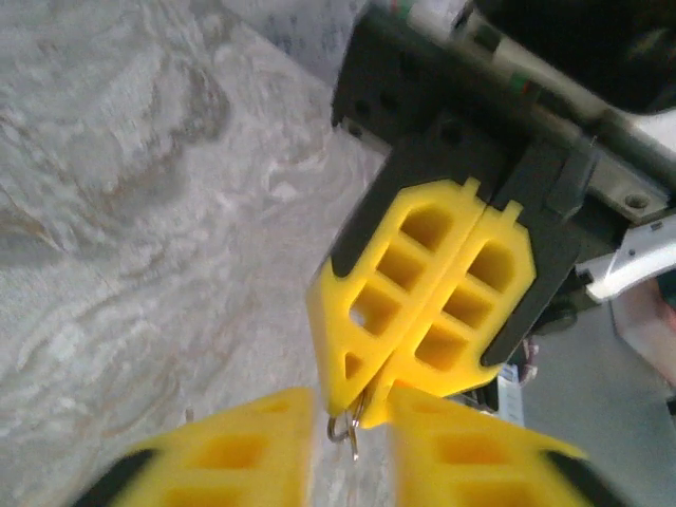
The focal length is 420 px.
Guess how far the surface at (8,212) is from the lens. In metres, please. Round it.
0.27 m

Guess how far the surface at (224,437) is from the lens. In metres, please. Round it.
0.07 m

Guess how far the surface at (457,382) is from the lens. In metres, please. Round it.
0.10 m

Guess how far the surface at (557,203) is from the lens. In metres, please. Round it.
0.10 m

Guess how far the surface at (165,443) is from the lens. In metres, please. Round it.
0.07 m

Guess how far the surface at (276,345) is from the lens. In metres, please. Round it.
0.33 m

If you stretched a string from the surface at (457,382) straight to the surface at (557,203), how long would it be (metres)? Round it.
0.05 m

